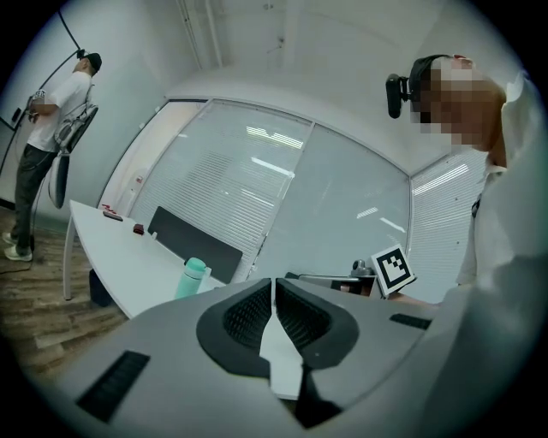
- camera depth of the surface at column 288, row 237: 89 centimeters
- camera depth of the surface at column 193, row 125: 111 centimeters
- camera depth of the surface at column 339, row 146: 110 centimeters
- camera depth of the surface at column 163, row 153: 102 centimeters
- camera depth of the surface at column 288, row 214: 93 centimeters
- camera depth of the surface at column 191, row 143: 105 centimeters
